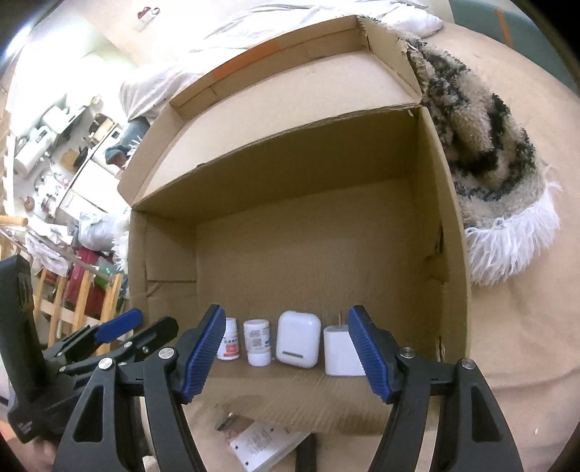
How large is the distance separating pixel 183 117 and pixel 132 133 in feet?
0.927

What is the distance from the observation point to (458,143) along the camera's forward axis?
0.156 m

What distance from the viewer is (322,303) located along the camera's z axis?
20.4 cm

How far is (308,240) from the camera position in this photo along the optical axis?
0.707 feet

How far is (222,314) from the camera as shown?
109mm

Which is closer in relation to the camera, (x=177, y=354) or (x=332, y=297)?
(x=177, y=354)

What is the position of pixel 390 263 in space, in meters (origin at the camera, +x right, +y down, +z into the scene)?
(0.088, 0.010, 0.180)

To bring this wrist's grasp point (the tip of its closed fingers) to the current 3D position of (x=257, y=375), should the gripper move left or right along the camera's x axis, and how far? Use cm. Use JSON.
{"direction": "left", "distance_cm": 3.0}

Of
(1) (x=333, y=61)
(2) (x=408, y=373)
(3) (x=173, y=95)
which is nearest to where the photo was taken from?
(2) (x=408, y=373)

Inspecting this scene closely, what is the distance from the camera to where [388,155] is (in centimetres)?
14.2

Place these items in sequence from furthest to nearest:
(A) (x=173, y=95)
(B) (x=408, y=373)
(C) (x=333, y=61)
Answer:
(A) (x=173, y=95), (C) (x=333, y=61), (B) (x=408, y=373)

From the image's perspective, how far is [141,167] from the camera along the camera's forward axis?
0.211 meters

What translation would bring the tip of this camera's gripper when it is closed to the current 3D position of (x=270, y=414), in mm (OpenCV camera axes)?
(-14, 73, -8)

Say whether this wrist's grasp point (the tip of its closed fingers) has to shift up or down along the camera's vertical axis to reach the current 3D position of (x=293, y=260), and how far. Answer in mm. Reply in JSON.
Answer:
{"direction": "up", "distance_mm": 27}

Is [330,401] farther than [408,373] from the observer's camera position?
Yes

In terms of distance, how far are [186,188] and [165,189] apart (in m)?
0.020

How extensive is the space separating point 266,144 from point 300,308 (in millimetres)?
150

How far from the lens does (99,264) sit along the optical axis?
52.81 inches

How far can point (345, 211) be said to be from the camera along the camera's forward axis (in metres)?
0.202

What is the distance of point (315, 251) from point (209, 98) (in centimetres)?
25.3

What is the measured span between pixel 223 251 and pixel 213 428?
0.225 meters

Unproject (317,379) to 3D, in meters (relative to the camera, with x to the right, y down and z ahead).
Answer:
(0.024, 0.109, 0.166)

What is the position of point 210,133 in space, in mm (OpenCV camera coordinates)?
(-72, -109, 176)

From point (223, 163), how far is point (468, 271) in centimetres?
16.2

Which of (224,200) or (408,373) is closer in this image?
(408,373)

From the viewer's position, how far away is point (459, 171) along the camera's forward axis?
0.168m

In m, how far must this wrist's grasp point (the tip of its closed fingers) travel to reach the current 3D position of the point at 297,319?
0.072
